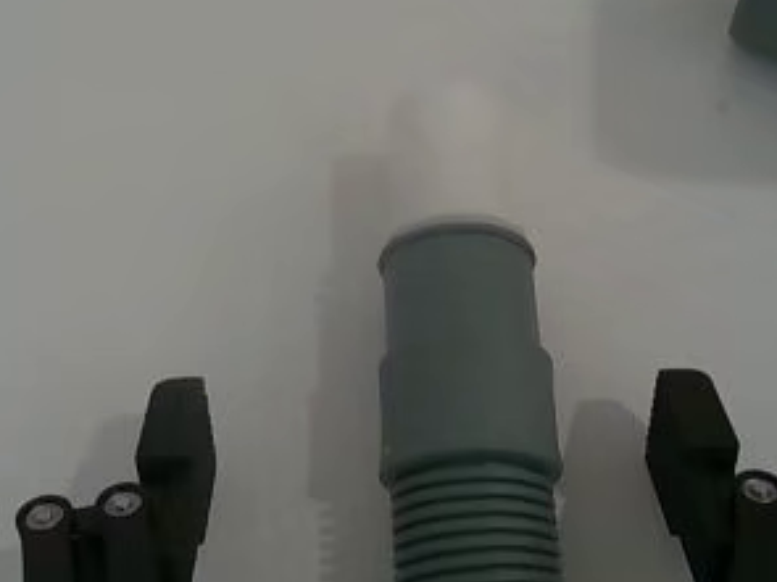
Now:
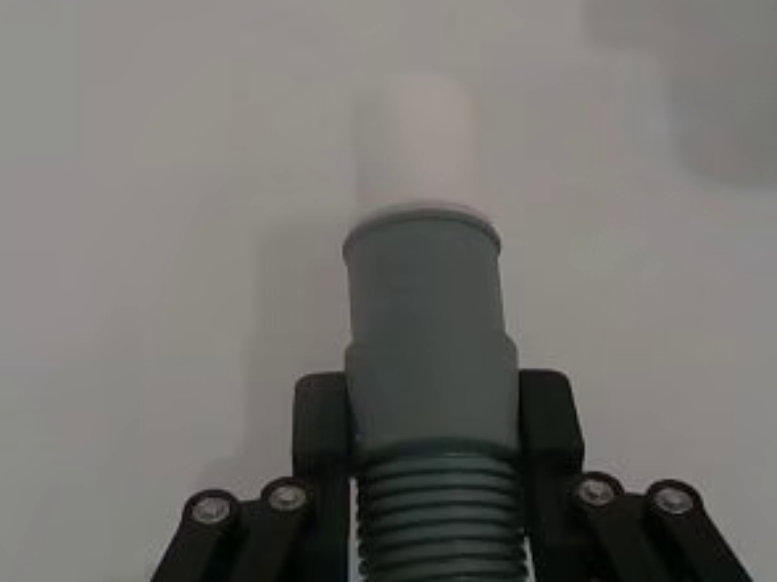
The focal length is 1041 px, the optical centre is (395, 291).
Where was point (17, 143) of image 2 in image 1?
out of view
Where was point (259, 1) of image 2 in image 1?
out of view
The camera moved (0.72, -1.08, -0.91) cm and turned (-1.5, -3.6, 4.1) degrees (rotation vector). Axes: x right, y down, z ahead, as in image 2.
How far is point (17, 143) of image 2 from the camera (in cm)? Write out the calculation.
In image 1: out of view, so can't triangulate
Depth ≈ 17.5 cm
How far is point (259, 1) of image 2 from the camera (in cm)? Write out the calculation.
In image 1: out of view, so can't triangulate
Depth ≈ 18.9 cm
